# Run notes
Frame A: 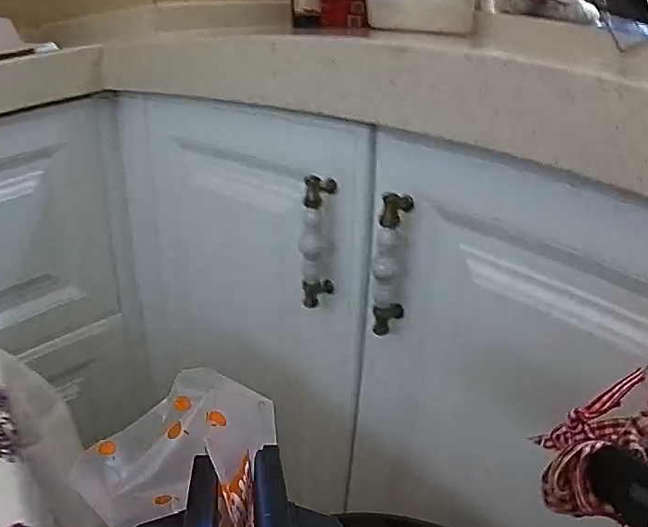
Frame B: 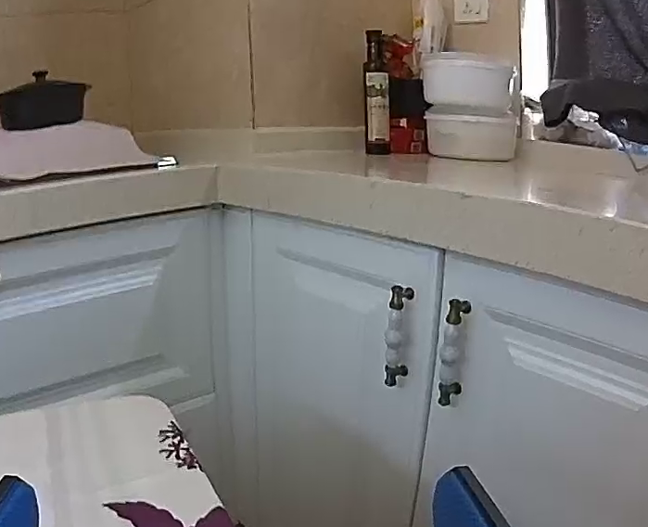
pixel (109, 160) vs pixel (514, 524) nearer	pixel (514, 524)
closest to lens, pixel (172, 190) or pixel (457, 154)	pixel (172, 190)
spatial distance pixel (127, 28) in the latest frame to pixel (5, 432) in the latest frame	1.099 meters
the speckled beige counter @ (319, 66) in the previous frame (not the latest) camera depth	0.408 meters
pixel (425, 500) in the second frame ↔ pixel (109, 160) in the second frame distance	0.656 meters
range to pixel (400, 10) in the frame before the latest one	0.783 meters
